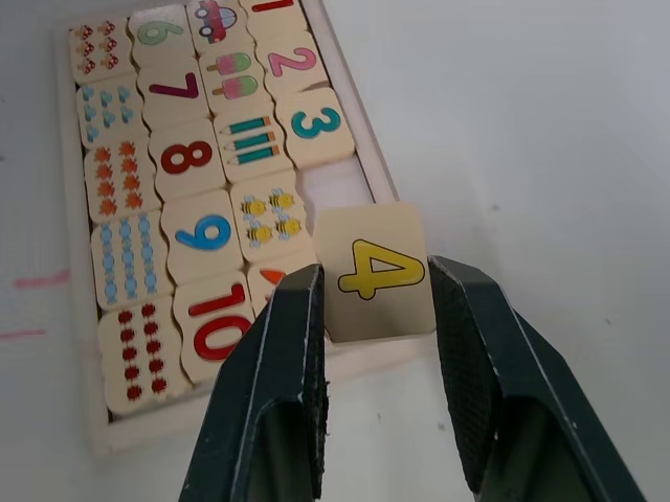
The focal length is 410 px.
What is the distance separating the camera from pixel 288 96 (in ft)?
0.60

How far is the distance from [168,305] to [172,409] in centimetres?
3.7

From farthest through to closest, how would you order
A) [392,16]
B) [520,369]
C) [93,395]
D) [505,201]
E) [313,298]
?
1. [392,16]
2. [505,201]
3. [93,395]
4. [313,298]
5. [520,369]

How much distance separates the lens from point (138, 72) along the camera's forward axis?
18.8 centimetres

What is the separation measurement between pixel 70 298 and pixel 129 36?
0.13 meters

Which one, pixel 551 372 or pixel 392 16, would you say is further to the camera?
pixel 392 16

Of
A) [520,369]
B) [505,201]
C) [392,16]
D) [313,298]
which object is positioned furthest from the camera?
[392,16]

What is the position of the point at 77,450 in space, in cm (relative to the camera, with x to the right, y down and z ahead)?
(-8.8, 6.9, 14.0)

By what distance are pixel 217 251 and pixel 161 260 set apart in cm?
2.2

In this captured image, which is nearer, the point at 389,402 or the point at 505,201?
the point at 389,402

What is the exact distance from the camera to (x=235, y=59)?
19.0 centimetres

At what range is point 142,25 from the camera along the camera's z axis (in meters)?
0.20

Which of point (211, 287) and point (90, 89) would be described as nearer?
point (211, 287)

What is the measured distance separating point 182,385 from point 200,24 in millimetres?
167

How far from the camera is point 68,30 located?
0.663 feet

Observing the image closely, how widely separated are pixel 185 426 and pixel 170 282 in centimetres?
5.2

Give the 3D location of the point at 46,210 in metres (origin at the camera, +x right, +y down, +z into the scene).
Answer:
(-0.122, -0.017, 0.171)

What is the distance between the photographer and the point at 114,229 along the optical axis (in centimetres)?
16.2

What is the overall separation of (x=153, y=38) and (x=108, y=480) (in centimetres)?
19.0

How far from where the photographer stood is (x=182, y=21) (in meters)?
0.20

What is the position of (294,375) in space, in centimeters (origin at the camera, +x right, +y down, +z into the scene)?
(-0.6, 2.0, 6.4)

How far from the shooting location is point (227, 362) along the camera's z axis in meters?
0.07

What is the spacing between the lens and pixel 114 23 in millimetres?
201
